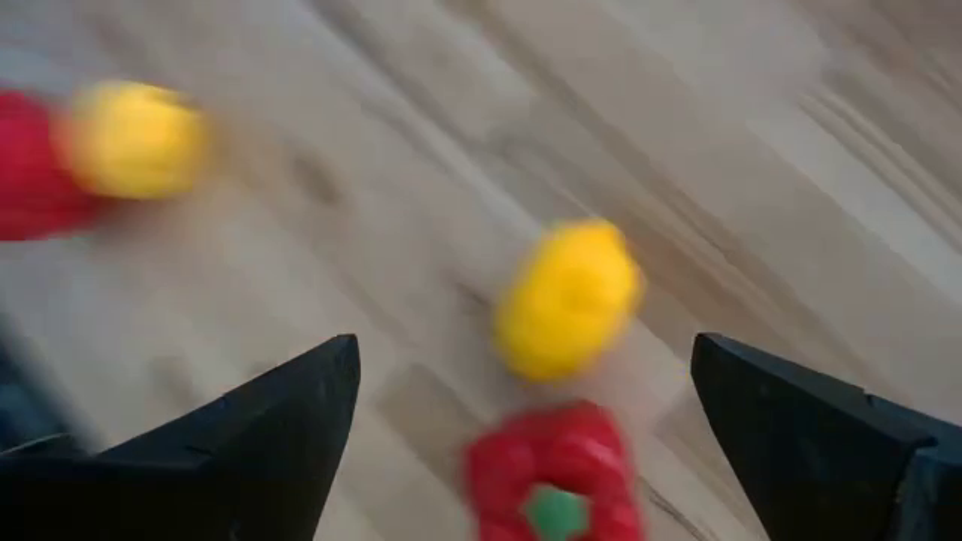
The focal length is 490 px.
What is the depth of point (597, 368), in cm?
22.7
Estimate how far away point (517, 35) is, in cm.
22.6
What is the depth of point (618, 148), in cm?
21.6
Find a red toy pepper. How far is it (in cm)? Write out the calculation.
Pixel: (556, 448)
Endpoints: (470, 492), (632, 467)
Size in pixels = √((632 − 470)² + (492 − 467)²) = 164 px
Physical size ≈ 5.9 cm
Distance = focal length × physical size / size in pixels = 490 × 5.9 / 164 = 17.6 cm
